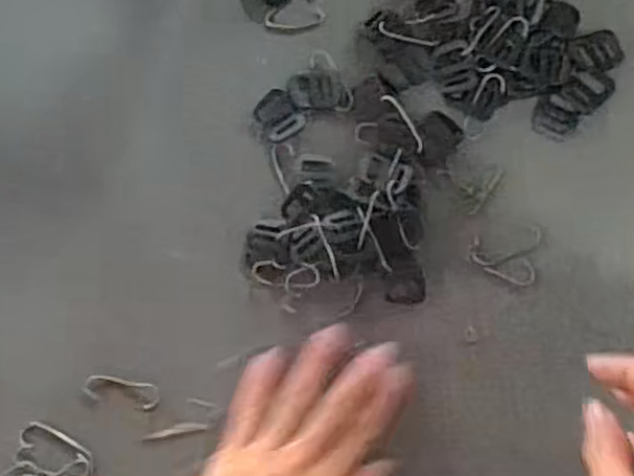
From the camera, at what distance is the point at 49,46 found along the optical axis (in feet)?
1.565

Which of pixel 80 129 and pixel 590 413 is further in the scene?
pixel 80 129

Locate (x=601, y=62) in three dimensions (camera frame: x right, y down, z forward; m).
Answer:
(0.181, -0.112, 0.474)

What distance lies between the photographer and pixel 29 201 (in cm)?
45.9

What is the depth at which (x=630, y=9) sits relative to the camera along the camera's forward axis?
1.573 feet

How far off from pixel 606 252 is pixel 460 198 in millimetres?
93

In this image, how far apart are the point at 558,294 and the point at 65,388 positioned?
0.296m

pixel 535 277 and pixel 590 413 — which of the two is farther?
pixel 535 277

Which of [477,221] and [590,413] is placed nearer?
[590,413]

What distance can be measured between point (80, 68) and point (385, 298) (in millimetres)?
245

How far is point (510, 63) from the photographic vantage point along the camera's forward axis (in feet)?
1.534

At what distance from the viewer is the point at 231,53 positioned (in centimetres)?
47.8

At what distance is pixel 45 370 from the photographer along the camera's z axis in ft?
1.451

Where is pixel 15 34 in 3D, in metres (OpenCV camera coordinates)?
(-0.197, -0.133, 0.474)

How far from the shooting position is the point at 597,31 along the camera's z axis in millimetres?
479

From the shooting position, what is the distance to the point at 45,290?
0.451 meters

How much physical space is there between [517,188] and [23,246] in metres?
0.305

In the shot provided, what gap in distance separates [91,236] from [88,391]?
92mm

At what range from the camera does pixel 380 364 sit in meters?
0.437

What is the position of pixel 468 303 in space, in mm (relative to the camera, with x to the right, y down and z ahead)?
(90, 39, 452)

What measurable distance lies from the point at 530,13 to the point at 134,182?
27.4cm
